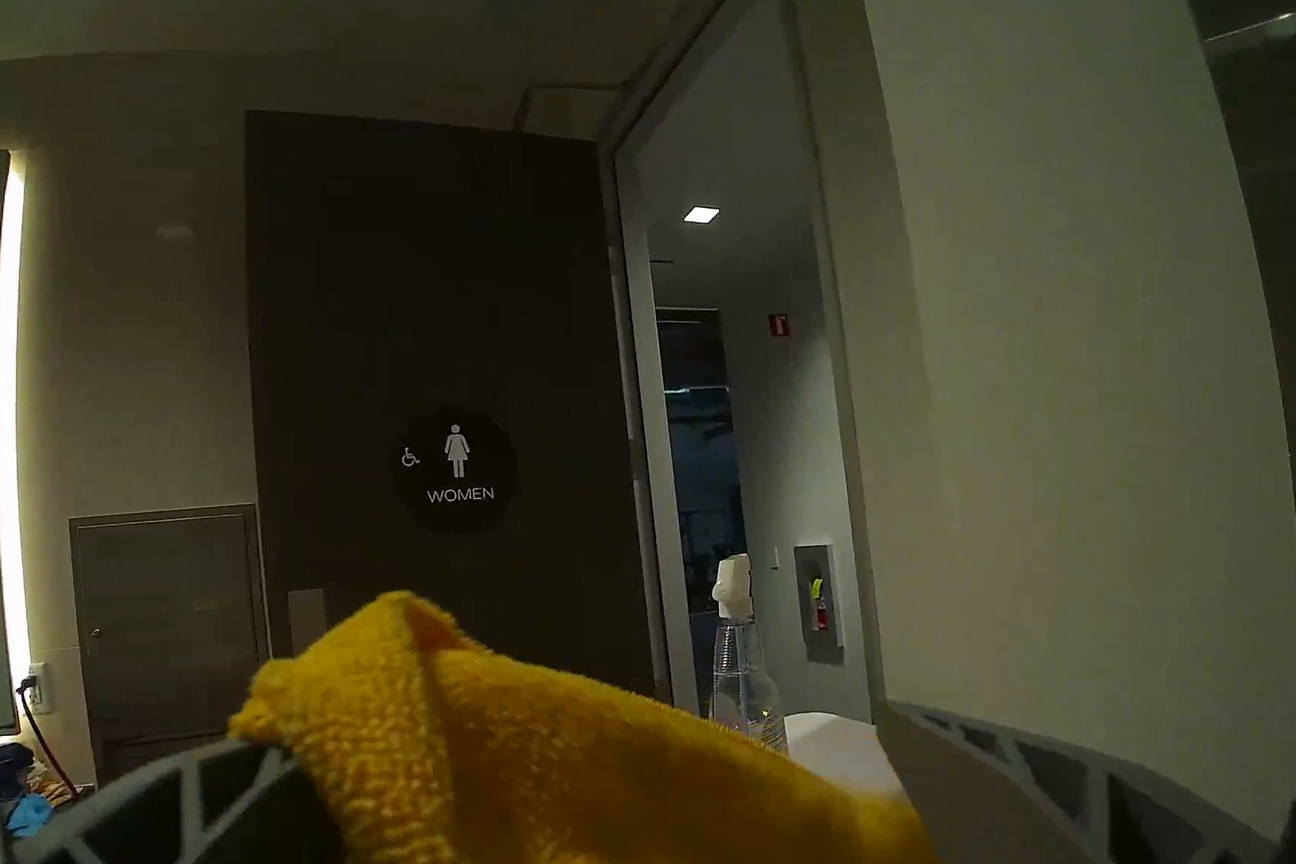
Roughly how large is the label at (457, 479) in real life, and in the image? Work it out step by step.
True span ≈ 30.3 cm
Edge pixels: (444, 407), (467, 532)
Apparent span = sqrt((467 - 444)^2 + (532 - 407)^2) = 127 px
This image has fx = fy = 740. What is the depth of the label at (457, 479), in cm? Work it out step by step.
Depth = focal length * true span / apparent span = 740 * 30.3 / 127 = 176.6 cm
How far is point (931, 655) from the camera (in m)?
1.007
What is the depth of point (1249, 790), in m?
0.380
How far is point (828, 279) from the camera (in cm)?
115.4
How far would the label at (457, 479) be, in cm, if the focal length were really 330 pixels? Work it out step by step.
Depth = focal length * true span / apparent span = 330 * 30.3 / 127 = 78.7 cm
